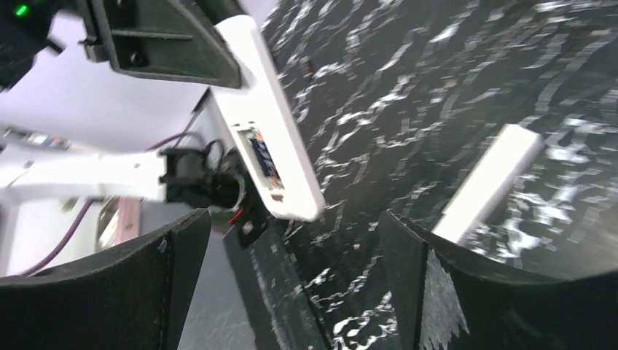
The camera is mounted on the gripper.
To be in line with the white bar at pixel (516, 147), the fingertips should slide 190 millimetres right.
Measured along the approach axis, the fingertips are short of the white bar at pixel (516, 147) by 112 millimetres.
